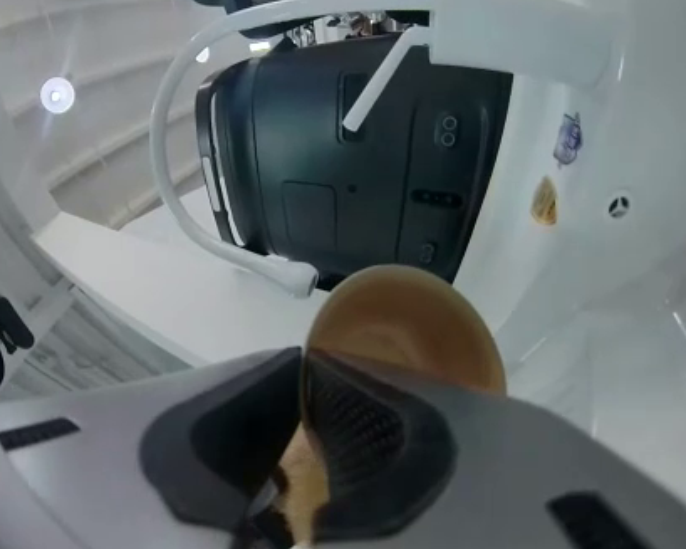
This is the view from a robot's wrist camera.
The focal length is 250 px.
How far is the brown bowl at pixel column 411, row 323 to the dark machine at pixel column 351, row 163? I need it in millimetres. 359 mm
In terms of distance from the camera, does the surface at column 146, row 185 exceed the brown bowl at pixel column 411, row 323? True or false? True
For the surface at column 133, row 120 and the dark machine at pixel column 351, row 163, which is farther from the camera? The surface at column 133, row 120
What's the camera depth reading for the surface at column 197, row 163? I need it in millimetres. 4195 mm
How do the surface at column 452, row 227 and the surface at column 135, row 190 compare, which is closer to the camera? The surface at column 452, row 227
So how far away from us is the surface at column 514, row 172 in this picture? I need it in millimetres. 215 mm
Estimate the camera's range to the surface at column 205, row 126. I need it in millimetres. 405 mm
